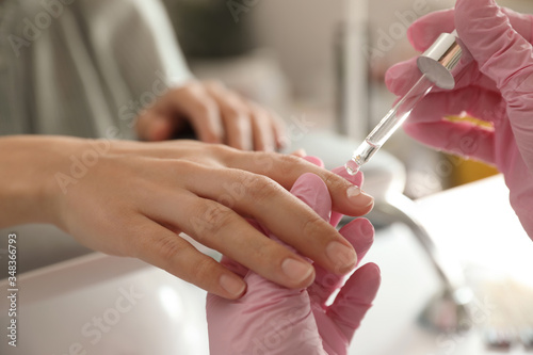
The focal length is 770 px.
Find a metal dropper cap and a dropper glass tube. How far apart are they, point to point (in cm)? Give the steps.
Metal dropper cap: pixel (441, 61), depth ~ 28.8 cm
Dropper glass tube: pixel (431, 77), depth ~ 29.9 cm
Gap across the image ~ 0.5 cm
Depth gap = 29.9 - 28.8 = 1.1 cm
Distance = sqrt(gap across the image**2 + depth gap**2) = sqrt(0.5**2 + 1.1**2) = 1.2 cm
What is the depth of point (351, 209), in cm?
28.1
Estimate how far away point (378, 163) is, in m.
0.416
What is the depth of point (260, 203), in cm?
28.2
